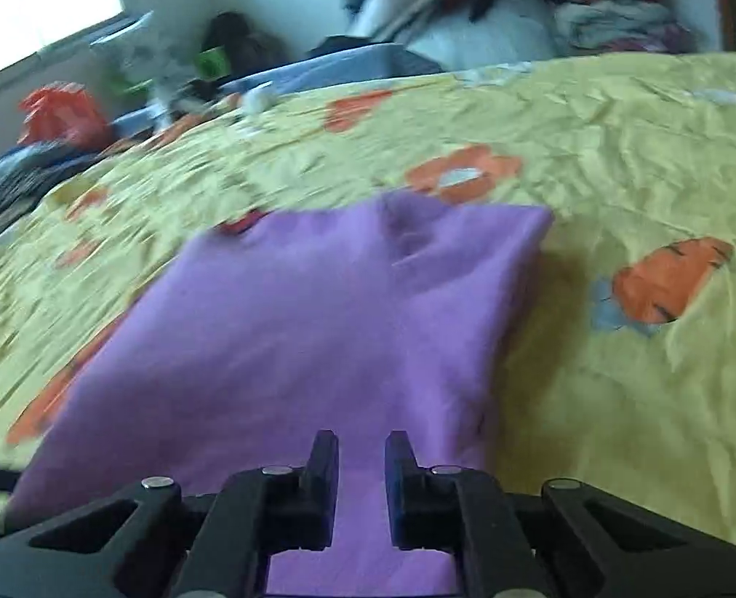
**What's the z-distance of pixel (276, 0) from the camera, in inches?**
106.3 in

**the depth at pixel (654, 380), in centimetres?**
20.3 cm

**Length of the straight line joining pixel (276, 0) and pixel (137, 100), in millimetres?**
1046 mm

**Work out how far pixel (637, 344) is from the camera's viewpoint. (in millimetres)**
222 mm

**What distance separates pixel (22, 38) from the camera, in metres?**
1.954 m

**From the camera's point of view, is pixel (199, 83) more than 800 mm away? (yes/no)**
yes

